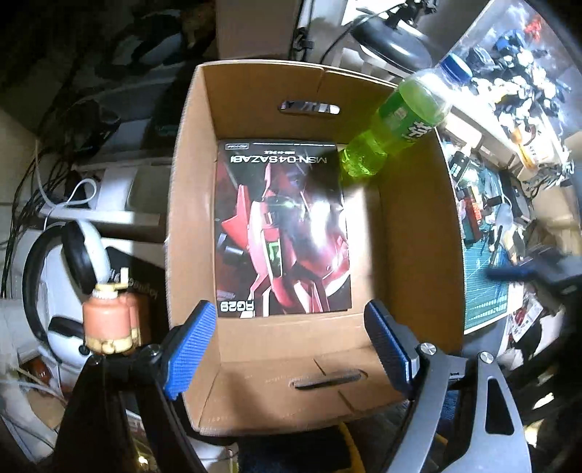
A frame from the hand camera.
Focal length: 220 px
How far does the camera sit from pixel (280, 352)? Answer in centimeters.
Roughly 28.3cm.
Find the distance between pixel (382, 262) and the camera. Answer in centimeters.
Looks like 32.6cm.
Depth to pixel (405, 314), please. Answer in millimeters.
It's 280mm away.
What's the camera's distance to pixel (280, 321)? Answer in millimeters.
Close to 288mm.
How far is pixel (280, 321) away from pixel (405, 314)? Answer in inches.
Roughly 7.0in in a straight line.
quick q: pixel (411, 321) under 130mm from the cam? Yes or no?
No.
